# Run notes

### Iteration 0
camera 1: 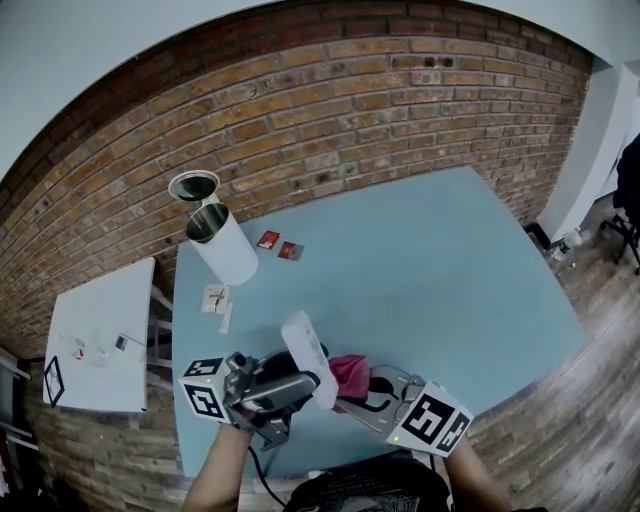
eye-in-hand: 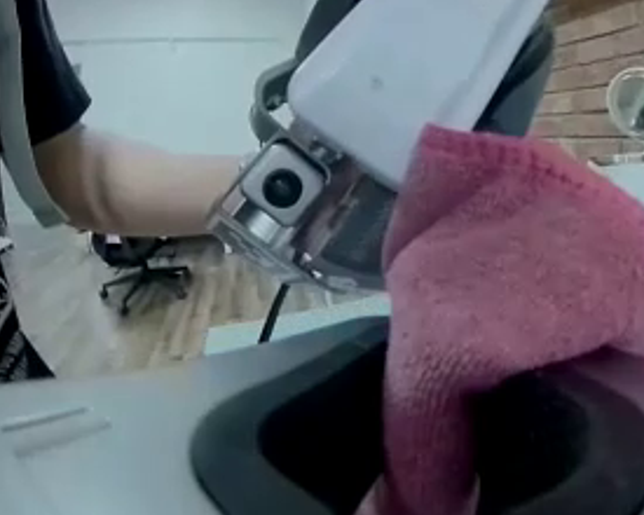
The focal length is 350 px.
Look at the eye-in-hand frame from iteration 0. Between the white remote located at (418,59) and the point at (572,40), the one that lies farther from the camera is the point at (572,40).

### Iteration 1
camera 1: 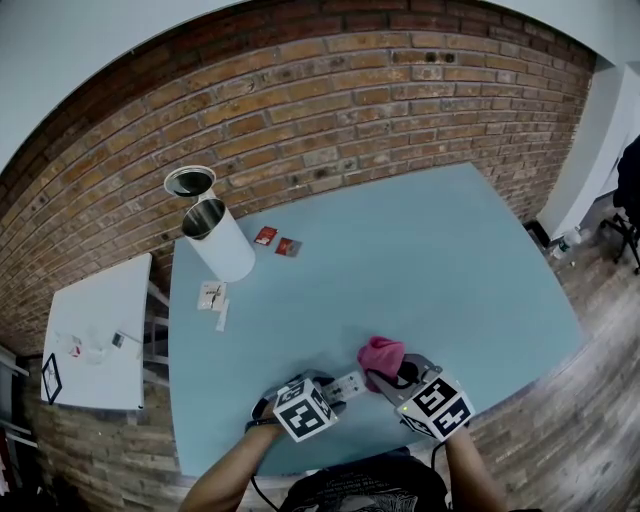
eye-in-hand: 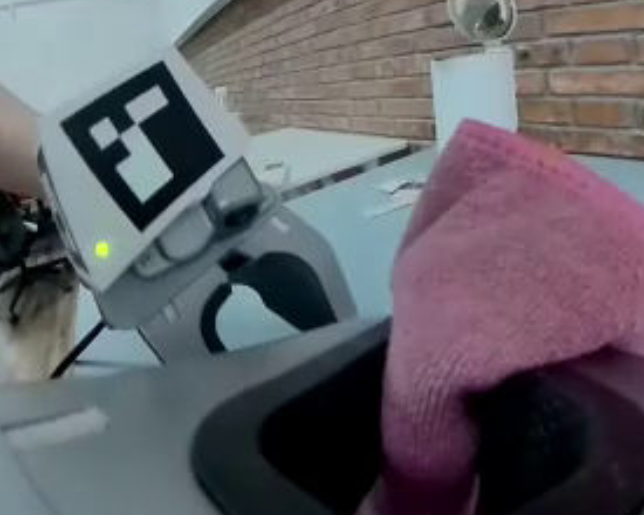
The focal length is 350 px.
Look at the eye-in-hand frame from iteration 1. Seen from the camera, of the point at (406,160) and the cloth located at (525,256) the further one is the point at (406,160).
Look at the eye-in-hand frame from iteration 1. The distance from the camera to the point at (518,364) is 70 millimetres.
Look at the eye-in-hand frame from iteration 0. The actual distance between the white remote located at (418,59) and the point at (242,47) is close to 4236 millimetres.
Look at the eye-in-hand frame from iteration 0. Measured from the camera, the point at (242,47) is 3567 millimetres away.
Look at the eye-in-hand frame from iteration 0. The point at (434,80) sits 80 millimetres from the camera.
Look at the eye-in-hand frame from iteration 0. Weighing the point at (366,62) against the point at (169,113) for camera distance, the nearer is the point at (366,62).
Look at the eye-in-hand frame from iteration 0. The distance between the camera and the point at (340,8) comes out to 96 millimetres.
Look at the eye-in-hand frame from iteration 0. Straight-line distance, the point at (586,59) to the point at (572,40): 66 millimetres.
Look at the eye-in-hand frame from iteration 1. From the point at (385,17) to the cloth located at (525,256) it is 979 millimetres.
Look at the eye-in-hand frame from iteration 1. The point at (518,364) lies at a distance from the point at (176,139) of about 146 millimetres.
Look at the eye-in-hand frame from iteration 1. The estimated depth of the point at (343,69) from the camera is 1067 millimetres.
